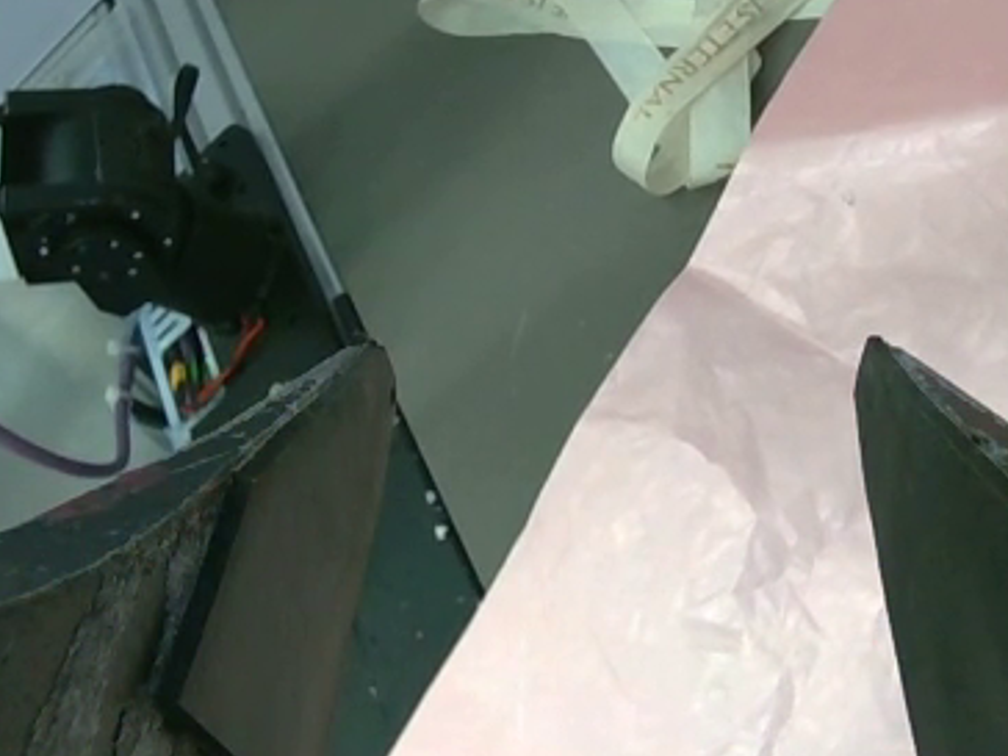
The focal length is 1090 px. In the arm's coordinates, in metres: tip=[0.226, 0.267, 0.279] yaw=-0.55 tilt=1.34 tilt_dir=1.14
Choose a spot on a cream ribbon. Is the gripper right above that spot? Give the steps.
Cream ribbon: pixel (671, 40)
Spot straight below the gripper: (990, 578)
Offset right in the image ≈ -0.112 m
Offset up in the image ≈ 0.246 m
Image right, in the arm's axes = (cos(yaw), sin(yaw)) = (cos(-0.55), sin(-0.55)) = (0.853, -0.523)
Image up, in the arm's axes = (-sin(yaw), cos(yaw)) = (0.523, 0.853)
Move = offset right × image right + offset up × image up = -0.112 × (0.853, -0.523) + 0.246 × (0.523, 0.853) = (0.033, 0.268) m
New position = tip + move = (0.226, 0.267) + (0.033, 0.268) = (0.259, 0.535) m
Distance to move = √(0.033² + 0.268²) = 0.270 m
Lined up (within 0.02 m)? 0.270 ≥ 0.02, so no
